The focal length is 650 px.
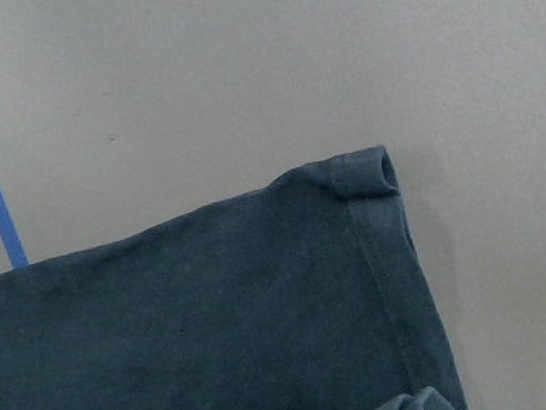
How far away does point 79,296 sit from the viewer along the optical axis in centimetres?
32.0

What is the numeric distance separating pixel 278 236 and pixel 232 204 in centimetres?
2.6

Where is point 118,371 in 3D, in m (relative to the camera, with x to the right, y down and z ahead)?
(-0.077, 0.083, 0.322)

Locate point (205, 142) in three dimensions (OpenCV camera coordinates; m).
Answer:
(-0.031, -0.029, 0.298)

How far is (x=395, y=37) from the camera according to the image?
0.273 meters

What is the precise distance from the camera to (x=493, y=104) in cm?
26.9

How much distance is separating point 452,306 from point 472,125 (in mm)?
79

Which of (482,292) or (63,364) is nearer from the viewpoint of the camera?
(482,292)

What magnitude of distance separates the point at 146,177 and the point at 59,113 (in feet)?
0.174

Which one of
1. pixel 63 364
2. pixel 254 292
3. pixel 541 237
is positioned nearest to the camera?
pixel 541 237

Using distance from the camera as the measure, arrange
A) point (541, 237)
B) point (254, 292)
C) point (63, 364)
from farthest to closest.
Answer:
1. point (63, 364)
2. point (254, 292)
3. point (541, 237)

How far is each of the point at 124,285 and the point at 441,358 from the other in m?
0.152

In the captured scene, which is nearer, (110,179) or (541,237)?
(541,237)

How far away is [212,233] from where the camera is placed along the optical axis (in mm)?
299

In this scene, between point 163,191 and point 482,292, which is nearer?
point 482,292

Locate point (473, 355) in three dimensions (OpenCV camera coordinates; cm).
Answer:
(8.8, 6.6, 28.5)

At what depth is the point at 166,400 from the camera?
1.043 feet

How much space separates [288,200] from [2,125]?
0.486 feet

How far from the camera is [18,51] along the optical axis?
0.311 m

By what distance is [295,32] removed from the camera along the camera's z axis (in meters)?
0.282

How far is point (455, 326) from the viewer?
28.5 cm

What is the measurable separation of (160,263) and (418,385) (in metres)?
0.131

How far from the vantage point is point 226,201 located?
297 millimetres
